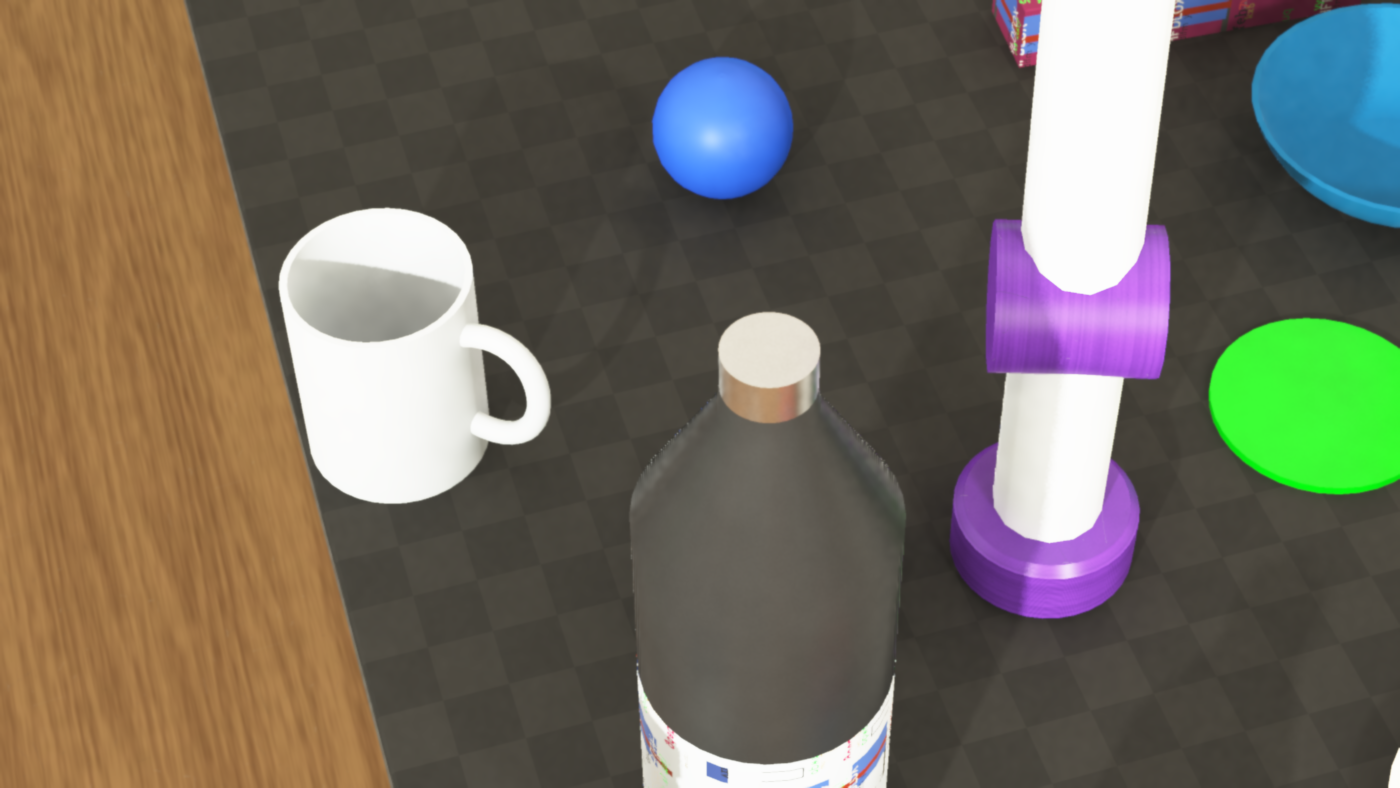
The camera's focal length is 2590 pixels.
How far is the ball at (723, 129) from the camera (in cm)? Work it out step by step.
True size ~ 6.6 cm
Opposite edges: (723, 57), (723, 198)
Size in the image = 198 - 57 = 141 px
Distance from the camera = focal length * true size / size in the image = 2590 * 6.6 / 141 = 121.2 cm
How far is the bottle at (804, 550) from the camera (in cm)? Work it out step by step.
True size ~ 8.5 cm
Opposite edges: (631, 550), (903, 550)
Size in the image = 903 - 631 = 272 px
Distance from the camera = focal length * true size / size in the image = 2590 * 8.5 / 272 = 80.9 cm
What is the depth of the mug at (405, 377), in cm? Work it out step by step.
True size ~ 12.6 cm
Opposite edges: (316, 229), (465, 476)
Size in the image = sqrt((465 - 316)**2 + (476 - 229)**2) = 288 px
Distance from the camera = focal length * true size / size in the image = 2590 * 12.6 / 288 = 113.3 cm
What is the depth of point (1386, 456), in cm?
113.1
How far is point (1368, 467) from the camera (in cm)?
112.8
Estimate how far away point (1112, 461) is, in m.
1.094
